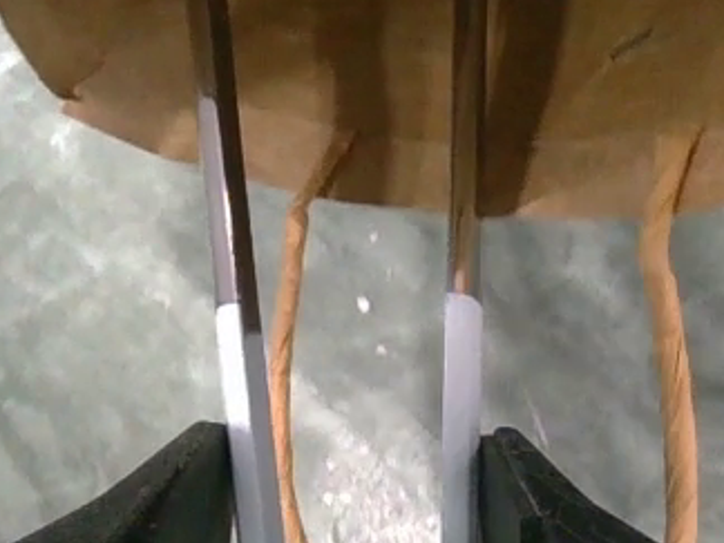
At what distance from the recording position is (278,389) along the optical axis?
0.226m

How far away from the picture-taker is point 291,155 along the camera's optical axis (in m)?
0.225

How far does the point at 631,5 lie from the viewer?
0.656ft

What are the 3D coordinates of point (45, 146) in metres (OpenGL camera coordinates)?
(-0.082, 0.032, -0.256)

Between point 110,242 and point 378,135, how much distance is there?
76 mm

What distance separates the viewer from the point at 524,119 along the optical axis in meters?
0.207

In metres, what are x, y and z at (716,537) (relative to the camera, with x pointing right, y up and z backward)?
(0.071, -0.053, -0.188)

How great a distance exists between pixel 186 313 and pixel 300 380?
0.034 metres

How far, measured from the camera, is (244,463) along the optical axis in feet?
0.472

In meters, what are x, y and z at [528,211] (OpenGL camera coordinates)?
(0.036, 0.013, -0.207)

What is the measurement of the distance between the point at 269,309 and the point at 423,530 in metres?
0.062

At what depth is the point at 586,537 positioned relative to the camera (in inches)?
3.67

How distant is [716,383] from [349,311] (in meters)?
0.081

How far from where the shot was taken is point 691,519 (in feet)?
0.623

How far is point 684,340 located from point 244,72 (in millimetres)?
111

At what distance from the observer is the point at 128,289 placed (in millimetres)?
244

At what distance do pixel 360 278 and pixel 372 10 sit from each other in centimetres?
5.9

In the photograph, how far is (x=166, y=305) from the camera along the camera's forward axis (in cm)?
23.9
